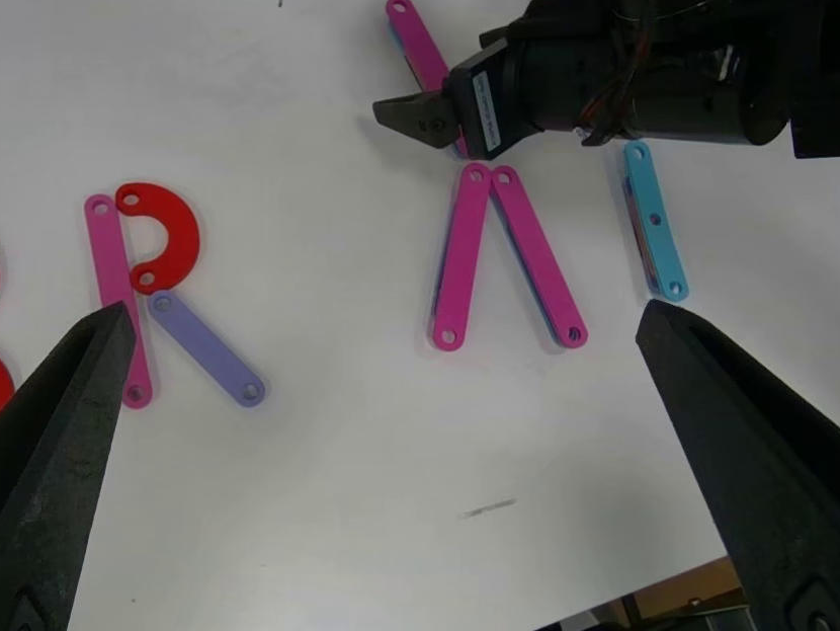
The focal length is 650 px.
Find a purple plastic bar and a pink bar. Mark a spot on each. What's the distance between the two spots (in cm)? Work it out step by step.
Purple plastic bar: pixel (189, 331), depth ~ 37.7 cm
Pink bar: pixel (99, 207), depth ~ 38.9 cm
Difference in the image plane ~ 9.4 cm
Depth difference = 38.9 - 37.7 = 1.2 cm
Straight-line distance = sqrt(difference in the image plane**2 + depth difference**2) = sqrt(9.4**2 + 1.2**2) = 9.5 cm
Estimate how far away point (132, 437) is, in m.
0.363
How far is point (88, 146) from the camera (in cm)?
39.9
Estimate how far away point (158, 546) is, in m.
0.352
